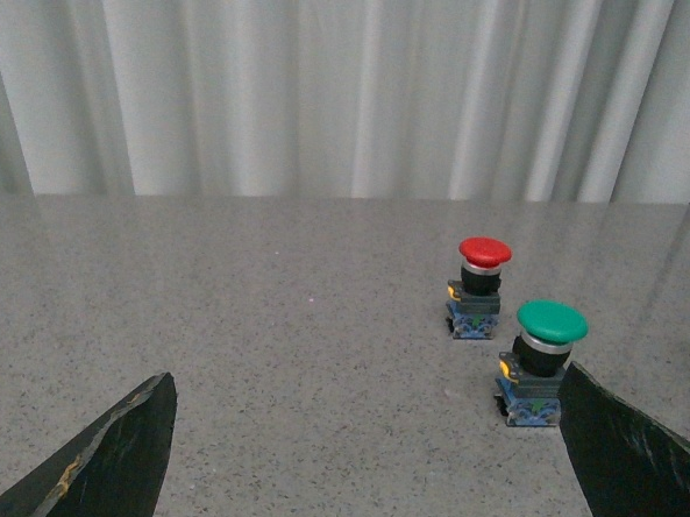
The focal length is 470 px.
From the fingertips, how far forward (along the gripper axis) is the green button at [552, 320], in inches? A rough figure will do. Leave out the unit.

5

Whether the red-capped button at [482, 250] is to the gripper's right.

Yes

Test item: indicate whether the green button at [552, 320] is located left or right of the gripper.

right

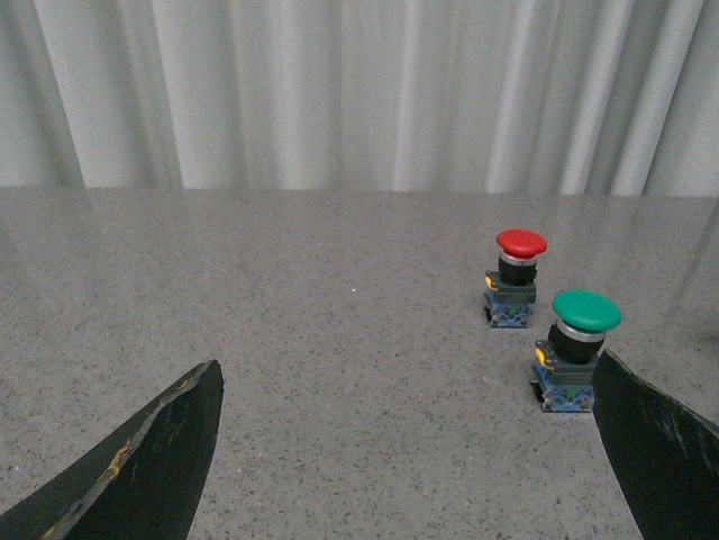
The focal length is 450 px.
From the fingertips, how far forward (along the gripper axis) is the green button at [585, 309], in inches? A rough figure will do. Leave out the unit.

5

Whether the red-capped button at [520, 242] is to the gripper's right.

Yes

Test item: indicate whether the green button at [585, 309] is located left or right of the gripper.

right

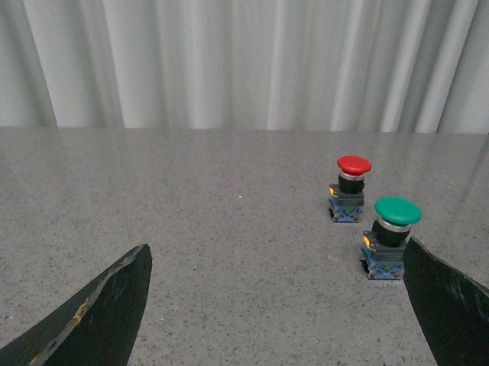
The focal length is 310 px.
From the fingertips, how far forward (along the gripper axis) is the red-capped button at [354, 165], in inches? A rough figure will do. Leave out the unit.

9

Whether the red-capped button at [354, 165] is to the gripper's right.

Yes

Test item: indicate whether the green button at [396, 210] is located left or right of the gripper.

right

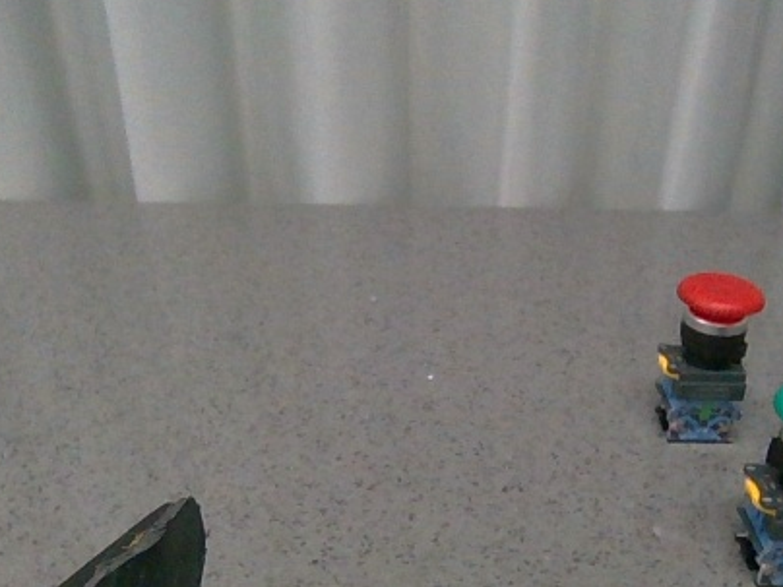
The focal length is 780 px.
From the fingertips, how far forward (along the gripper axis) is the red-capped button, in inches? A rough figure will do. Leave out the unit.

9

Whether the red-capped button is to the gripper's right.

Yes

